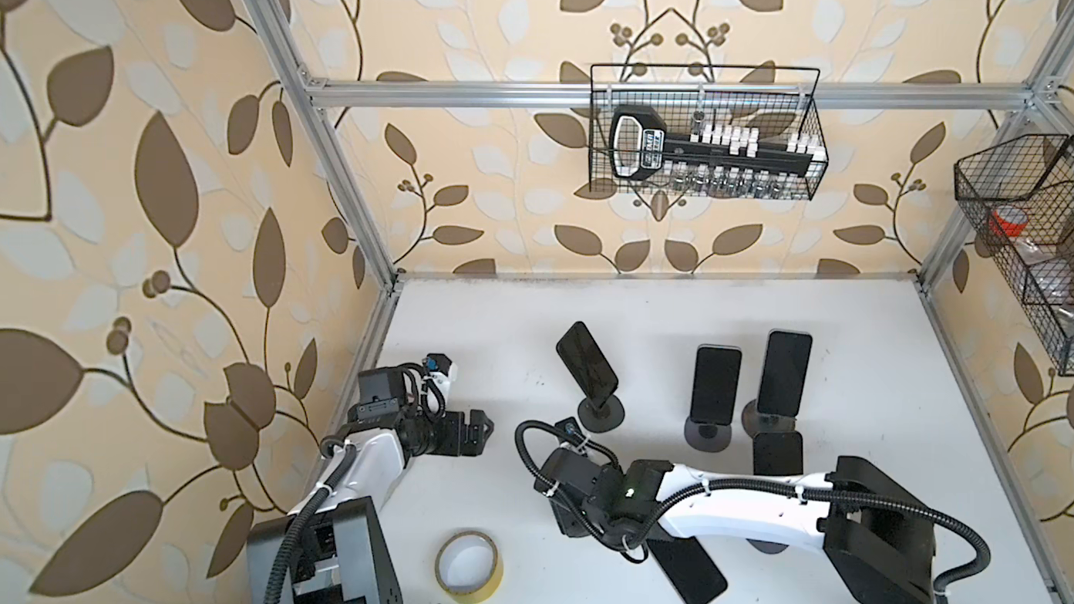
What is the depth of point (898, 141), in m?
1.024
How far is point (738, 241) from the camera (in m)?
1.188
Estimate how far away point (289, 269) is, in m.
0.928
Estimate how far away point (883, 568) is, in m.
0.465
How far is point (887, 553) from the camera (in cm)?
47.7
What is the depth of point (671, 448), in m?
0.983
